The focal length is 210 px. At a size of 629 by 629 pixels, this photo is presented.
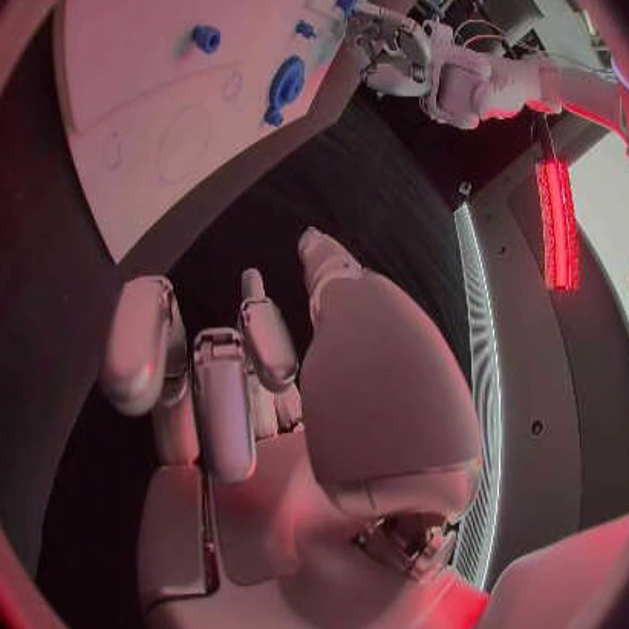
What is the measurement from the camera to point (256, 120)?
213 millimetres

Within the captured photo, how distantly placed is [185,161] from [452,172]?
309.6cm

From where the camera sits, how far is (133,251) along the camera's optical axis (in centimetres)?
15.9

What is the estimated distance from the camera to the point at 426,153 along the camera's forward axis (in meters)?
2.136

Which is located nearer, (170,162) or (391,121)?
(170,162)

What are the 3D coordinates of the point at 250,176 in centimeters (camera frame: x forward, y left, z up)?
(33.6, 11.7, 20.1)

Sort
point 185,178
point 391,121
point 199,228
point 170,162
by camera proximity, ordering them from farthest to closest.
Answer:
point 391,121, point 199,228, point 185,178, point 170,162

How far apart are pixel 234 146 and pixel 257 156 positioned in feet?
0.349

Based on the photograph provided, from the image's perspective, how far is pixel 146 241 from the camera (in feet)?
0.564

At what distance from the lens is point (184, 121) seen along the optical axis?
0.118 m

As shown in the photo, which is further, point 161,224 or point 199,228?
point 199,228

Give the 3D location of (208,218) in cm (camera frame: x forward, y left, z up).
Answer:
(28.7, 16.5, 12.1)

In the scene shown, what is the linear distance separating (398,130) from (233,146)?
2.810 m

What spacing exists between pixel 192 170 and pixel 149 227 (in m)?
0.063

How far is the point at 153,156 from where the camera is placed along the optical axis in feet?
0.368

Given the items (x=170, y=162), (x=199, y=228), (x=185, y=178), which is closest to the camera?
(x=170, y=162)

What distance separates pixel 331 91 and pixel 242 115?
33.0 centimetres

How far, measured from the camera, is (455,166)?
2.092 metres

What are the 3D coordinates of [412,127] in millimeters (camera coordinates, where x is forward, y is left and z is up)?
(2060, -1256, 1902)

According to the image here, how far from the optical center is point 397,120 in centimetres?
206.8

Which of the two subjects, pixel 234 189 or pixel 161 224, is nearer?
pixel 161 224

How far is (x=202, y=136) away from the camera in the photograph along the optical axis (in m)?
0.150

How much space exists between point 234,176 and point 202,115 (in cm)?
15.6
